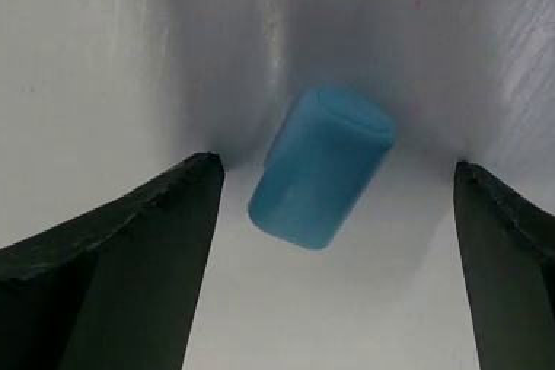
distance gripper fingertips→the small blue block?
Answer:
0.023 metres
